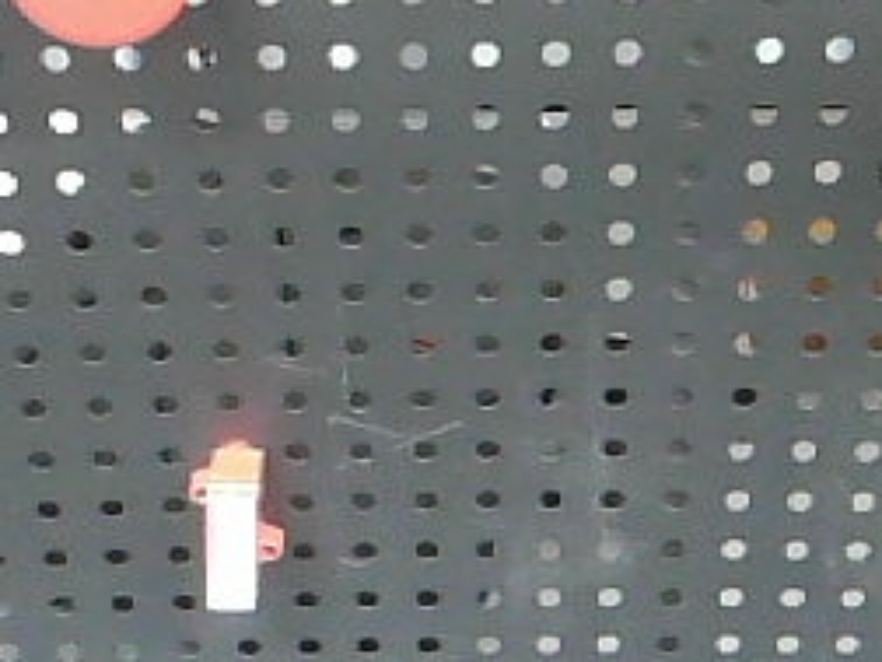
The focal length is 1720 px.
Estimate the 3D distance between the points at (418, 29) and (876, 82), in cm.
10.3
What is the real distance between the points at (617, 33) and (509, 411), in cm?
10.5
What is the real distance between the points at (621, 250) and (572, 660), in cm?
12.7
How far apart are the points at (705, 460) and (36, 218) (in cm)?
17.4
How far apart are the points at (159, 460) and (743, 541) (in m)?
0.15
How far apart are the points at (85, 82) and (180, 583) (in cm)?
14.5
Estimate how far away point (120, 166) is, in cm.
39.2
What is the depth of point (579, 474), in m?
0.43
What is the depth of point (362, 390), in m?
0.42
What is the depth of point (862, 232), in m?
0.40
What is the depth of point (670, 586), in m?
0.45
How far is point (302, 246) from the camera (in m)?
0.41
